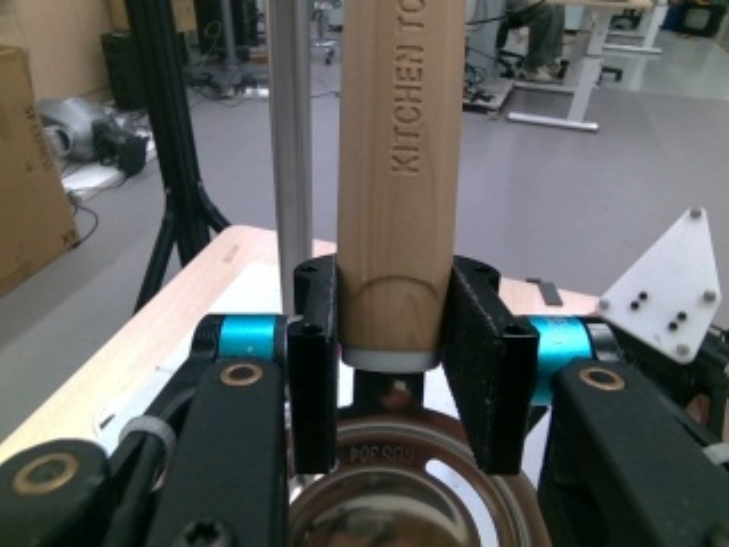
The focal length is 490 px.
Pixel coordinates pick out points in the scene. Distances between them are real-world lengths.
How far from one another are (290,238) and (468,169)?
7.270 feet

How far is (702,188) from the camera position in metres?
2.314

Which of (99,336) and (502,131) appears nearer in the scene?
(99,336)

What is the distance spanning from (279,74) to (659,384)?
26.8 centimetres

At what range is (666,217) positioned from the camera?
6.794 ft

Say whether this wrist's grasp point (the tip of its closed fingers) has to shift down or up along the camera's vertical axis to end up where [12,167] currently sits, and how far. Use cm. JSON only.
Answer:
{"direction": "up", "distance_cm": 31.8}

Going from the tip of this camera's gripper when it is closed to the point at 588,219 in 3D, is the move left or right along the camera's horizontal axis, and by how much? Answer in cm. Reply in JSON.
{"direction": "right", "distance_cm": 89.8}

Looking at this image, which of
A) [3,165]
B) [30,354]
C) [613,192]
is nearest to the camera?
[30,354]

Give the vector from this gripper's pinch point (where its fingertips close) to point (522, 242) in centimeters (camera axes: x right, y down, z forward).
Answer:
(57.9, -12.1, 174.2)

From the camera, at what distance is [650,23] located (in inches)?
171.71

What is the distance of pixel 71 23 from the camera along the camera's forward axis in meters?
2.546

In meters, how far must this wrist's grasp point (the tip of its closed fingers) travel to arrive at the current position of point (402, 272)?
0.030

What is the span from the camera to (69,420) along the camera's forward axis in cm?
42.8

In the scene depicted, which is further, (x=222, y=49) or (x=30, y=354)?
(x=222, y=49)

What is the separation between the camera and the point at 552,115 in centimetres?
297.4

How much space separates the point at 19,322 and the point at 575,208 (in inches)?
80.67

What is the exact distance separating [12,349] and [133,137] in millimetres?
1130

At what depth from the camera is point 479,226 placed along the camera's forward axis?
1.941m

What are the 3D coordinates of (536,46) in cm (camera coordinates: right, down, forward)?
(119.0, -157.4, 345.7)

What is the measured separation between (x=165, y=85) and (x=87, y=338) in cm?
72.2

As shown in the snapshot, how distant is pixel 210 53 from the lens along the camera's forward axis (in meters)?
3.239

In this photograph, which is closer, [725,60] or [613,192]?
[613,192]

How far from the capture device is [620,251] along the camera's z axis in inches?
72.49

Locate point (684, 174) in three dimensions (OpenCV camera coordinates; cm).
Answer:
(153.9, -47.8, 243.0)

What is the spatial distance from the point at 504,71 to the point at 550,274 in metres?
2.330

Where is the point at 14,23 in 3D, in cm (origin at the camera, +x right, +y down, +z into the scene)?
(-166.6, -119.0, 225.1)

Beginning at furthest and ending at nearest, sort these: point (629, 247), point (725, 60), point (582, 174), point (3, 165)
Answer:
point (725, 60) > point (582, 174) > point (629, 247) > point (3, 165)
